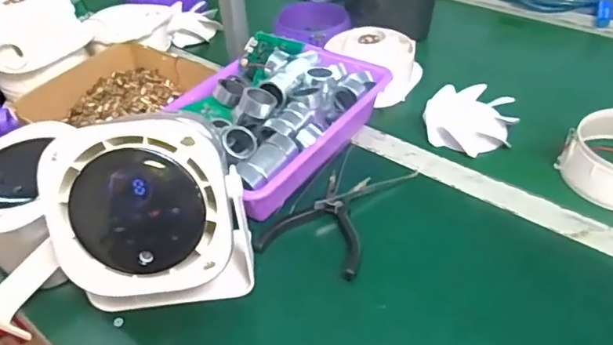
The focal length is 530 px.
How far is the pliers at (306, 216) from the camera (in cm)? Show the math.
Opposite edges: (254, 250), (338, 177)
Physical span across the view ≈ 11.8 cm
Apparent span = √((338 − 254)² + (250 − 177)²) = 111 px
Depth = focal length × physical span ÷ apparent span = 530 × 11.8 ÷ 111 = 56.3 cm
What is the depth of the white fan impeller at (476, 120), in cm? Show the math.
Opposite edges: (423, 120), (519, 120)
Physical span across the view ≈ 12.0 cm
Apparent span = 519 − 423 = 96 px
Depth = focal length × physical span ÷ apparent span = 530 × 12.0 ÷ 96 = 66.2 cm
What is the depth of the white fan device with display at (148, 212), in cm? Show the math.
Opposite edges: (46, 212), (246, 213)
Physical span across the view ≈ 16.8 cm
Apparent span = √((246 − 46)² + (213 − 212)²) = 200 px
Depth = focal length × physical span ÷ apparent span = 530 × 16.8 ÷ 200 = 44.5 cm
